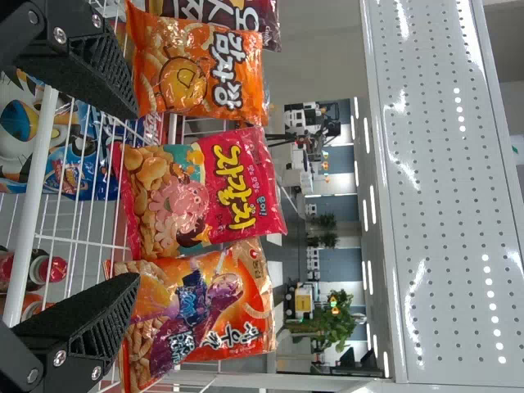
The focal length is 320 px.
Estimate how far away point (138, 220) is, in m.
0.434
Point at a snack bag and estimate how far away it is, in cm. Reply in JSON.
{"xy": [199, 70], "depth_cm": 47.8}
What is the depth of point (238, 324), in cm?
44.3
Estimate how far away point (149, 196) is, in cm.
42.7
